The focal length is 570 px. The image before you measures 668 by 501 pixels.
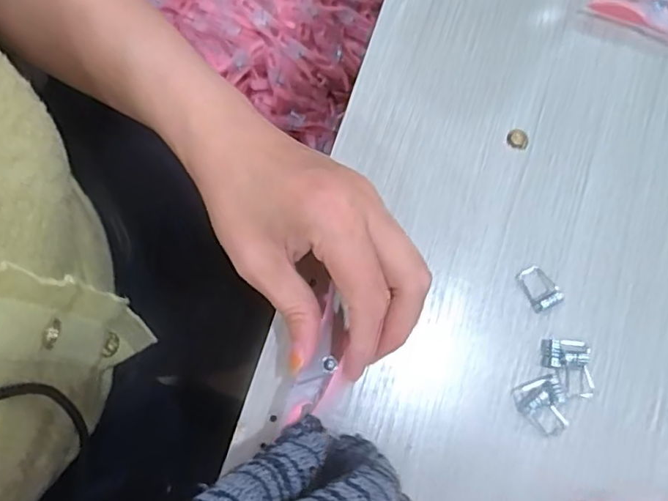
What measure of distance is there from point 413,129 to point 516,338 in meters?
0.12

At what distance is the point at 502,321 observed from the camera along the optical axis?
0.30 metres

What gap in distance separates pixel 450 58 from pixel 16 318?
0.857 feet

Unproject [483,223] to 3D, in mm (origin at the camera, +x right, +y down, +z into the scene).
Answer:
(79, -14, 306)

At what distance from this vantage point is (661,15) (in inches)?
13.07

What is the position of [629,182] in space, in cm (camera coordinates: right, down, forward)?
(16.4, -3.8, 32.2)

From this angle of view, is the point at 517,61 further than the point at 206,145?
Yes

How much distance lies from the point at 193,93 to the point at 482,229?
0.16 m

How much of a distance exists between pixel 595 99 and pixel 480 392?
0.18m

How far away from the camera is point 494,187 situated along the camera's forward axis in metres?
0.31

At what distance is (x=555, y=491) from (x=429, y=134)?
7.56 inches

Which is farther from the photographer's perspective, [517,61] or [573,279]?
[517,61]

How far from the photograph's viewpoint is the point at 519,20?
1.117 feet

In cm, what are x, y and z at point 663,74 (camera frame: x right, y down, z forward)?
(19.1, -10.2, 33.7)

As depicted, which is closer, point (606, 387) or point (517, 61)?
point (606, 387)

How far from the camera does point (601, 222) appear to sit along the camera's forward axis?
0.31 m

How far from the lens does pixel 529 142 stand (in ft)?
1.05

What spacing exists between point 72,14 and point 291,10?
45.3cm

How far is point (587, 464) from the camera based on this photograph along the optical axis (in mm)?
285

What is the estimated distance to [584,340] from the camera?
297 mm

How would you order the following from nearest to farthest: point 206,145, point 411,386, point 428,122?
point 206,145, point 411,386, point 428,122

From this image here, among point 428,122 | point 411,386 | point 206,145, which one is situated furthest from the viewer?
point 428,122

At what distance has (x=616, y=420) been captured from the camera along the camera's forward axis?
0.29 m
